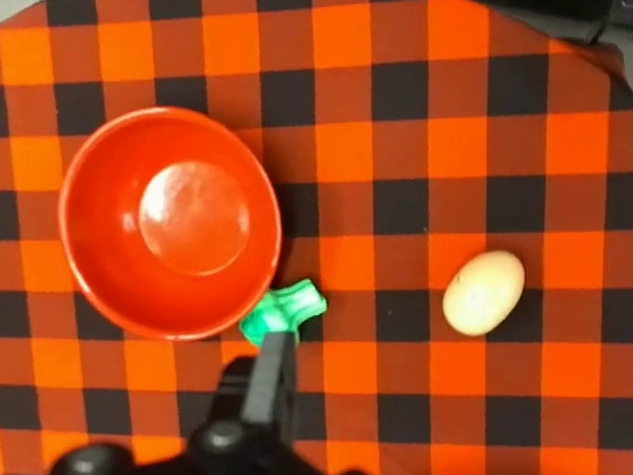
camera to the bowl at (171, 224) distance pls 58 cm
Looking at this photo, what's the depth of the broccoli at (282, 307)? 54 cm
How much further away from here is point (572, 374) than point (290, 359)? 38 cm
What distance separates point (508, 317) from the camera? 53 cm
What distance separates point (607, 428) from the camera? 52 cm
